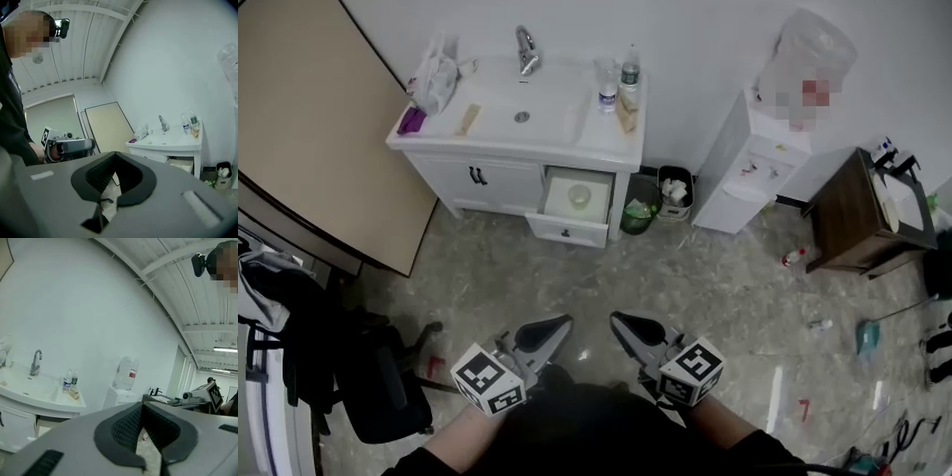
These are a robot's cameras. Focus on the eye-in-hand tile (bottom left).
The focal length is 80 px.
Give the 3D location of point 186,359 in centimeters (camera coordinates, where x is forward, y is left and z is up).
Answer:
(306.5, -299.6, -10.3)

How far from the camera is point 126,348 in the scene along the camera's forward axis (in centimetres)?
132.1

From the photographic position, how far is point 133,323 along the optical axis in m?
1.359

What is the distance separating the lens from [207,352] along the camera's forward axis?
2401mm

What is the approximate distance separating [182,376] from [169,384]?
126.8 cm

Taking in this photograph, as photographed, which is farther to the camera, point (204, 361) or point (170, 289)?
point (204, 361)

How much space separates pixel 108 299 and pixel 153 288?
0.985 metres

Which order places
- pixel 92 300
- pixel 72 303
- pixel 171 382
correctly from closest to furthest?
pixel 72 303
pixel 92 300
pixel 171 382

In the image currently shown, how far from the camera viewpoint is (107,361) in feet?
3.887

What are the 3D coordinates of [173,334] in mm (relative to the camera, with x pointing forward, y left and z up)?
(2105, -1538, 674)

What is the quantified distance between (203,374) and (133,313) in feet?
15.925

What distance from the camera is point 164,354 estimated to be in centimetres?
190.3

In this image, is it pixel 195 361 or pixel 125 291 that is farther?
pixel 195 361

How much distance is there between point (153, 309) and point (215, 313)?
5.024 ft

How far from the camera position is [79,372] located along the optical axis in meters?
1.012

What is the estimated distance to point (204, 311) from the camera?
122.1 cm

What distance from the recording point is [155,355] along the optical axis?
1713 millimetres

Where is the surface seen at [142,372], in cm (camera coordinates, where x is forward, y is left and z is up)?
(153.5, -43.7, -29.9)

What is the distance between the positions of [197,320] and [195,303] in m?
0.575

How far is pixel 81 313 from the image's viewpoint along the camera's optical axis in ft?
3.170

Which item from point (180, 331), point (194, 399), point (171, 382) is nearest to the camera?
point (194, 399)

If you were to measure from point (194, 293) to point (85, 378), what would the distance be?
7.942ft
